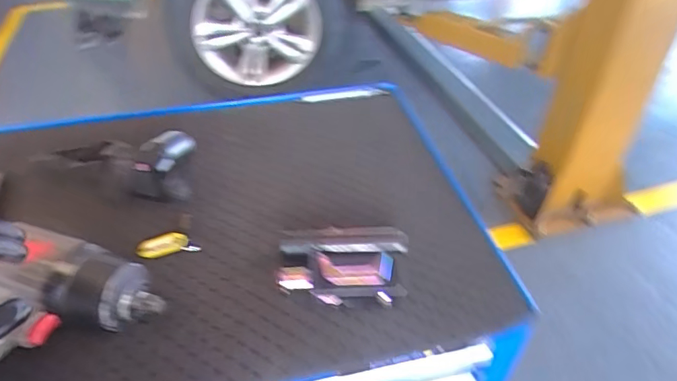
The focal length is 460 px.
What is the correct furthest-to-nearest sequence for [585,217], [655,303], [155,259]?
[585,217] → [655,303] → [155,259]

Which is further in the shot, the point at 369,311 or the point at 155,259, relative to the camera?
the point at 155,259

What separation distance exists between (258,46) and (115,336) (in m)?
1.869

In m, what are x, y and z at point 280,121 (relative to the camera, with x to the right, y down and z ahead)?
(-0.088, -0.105, 0.708)

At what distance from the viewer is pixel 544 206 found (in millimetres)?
2099

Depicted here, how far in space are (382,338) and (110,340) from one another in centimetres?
25.2

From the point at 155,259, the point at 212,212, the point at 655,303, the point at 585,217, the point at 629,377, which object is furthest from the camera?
the point at 585,217

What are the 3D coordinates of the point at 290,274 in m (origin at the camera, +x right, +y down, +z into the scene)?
(-0.047, 0.083, 0.456)

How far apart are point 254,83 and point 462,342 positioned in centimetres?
185.8

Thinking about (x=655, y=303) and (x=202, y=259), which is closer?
(x=202, y=259)

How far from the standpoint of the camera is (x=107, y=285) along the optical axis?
15.77 inches

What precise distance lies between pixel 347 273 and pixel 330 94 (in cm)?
39.8

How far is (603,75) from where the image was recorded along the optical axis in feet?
5.882

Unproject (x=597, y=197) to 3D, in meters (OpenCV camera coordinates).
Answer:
(1.189, 0.032, 2.128)

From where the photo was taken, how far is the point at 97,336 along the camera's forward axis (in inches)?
16.78

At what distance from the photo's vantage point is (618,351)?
167.1cm

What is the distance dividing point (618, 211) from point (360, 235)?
7.268 ft

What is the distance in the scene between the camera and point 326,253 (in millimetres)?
487

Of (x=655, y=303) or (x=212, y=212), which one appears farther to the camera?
(x=655, y=303)

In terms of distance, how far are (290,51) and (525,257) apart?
4.315 ft

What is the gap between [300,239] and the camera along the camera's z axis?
0.499 meters

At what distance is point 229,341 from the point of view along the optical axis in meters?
0.431

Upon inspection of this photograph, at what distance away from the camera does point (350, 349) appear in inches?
16.68
